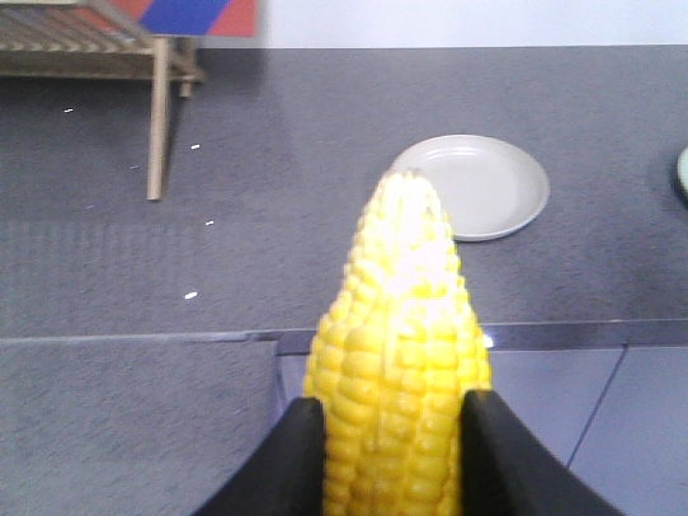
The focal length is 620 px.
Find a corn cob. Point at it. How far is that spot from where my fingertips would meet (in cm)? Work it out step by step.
Where the fingertips would meet: pixel (393, 435), depth: about 12.0 cm
Corn cob: pixel (399, 352), depth: about 11.3 cm
Ahead = object depth - fingertip depth = 11.3 - 12.0 = -0.7 cm
Right of the fingertips: about 0.1 cm
Down from the fingertips: about -1.7 cm
Distance = sqrt(ahead^2 + right^2 + down^2) = sqrt((-0.7)^2 + 0.1^2 + (-1.7)^2) = 1.8 cm
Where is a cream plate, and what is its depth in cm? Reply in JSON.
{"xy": [491, 187], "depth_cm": 81.2}
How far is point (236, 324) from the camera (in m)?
0.66
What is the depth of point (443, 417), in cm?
11.0
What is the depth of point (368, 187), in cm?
80.6
